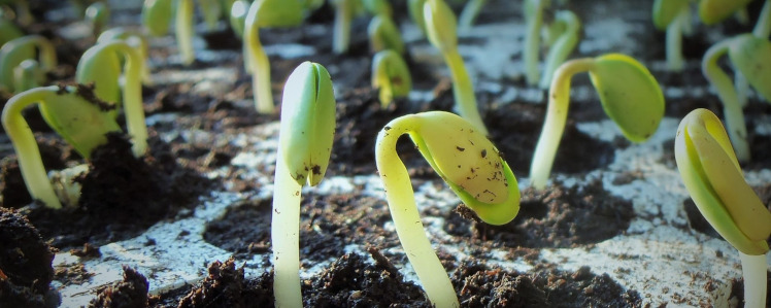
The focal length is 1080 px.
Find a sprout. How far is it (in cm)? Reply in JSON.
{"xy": [614, 98], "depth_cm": 25.9}
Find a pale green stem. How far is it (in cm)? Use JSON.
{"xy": [555, 120], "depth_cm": 27.2}
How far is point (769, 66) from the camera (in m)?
0.273
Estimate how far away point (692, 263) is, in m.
0.251
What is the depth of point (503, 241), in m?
0.258
